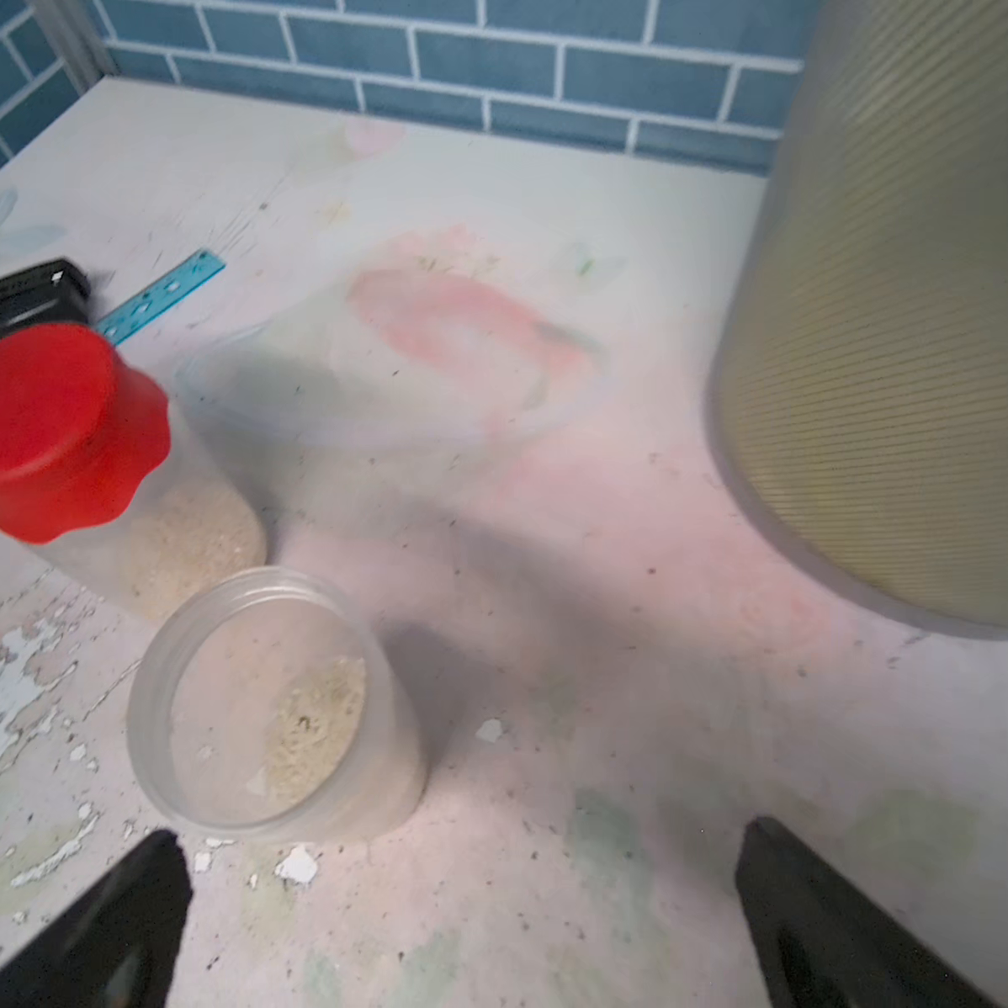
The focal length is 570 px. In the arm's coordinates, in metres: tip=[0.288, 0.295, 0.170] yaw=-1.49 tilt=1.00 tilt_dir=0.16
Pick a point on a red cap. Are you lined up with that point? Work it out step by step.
Red cap: pixel (45, 429)
Spot straight below the gripper: (493, 871)
Offset right in the picture ≈ -0.138 m
Offset up in the picture ≈ 0.114 m
Picture right, in the arm's axes = (cos(yaw), sin(yaw)) = (cos(-1.49), sin(-1.49)) = (0.081, -0.997)
Picture up, in the arm's axes = (-sin(yaw), cos(yaw)) = (0.997, 0.081)
Move = offset right · picture right + offset up · picture up = -0.138 · (0.081, -0.997) + 0.114 · (0.997, 0.081) = (0.102, 0.147) m
Goal = tip + move = (0.288, 0.295) + (0.102, 0.147) = (0.390, 0.442) m
Distance to move = √(0.102² + 0.147²) = 0.179 m
Lined up (within 0.02 m)? 0.179 ≥ 0.02, so no
